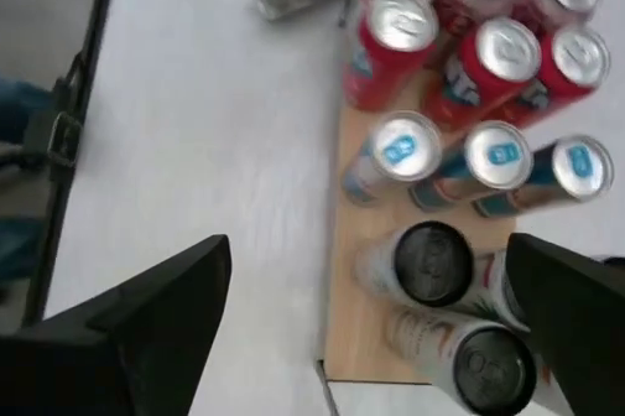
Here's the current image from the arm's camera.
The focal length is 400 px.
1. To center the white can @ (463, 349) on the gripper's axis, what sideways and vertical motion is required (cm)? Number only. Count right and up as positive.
(7.1, -11.8)
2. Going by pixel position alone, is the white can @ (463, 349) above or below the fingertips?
Below
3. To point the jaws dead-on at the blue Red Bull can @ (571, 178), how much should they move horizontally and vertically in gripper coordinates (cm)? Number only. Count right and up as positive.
(16.3, -3.5)
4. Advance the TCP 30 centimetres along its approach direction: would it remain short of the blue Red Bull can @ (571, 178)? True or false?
False
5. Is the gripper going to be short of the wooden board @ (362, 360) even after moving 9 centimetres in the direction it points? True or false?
True
